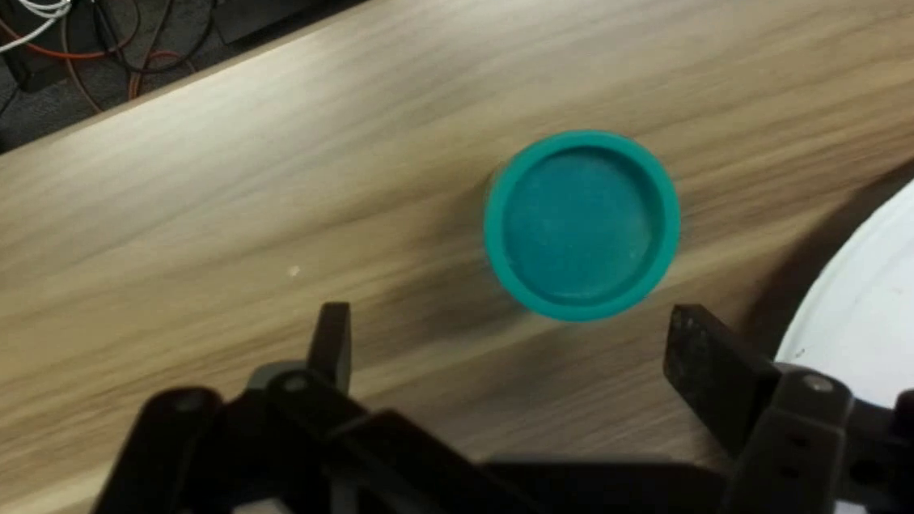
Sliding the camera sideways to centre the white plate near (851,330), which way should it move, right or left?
right
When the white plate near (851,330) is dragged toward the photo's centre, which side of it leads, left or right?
left
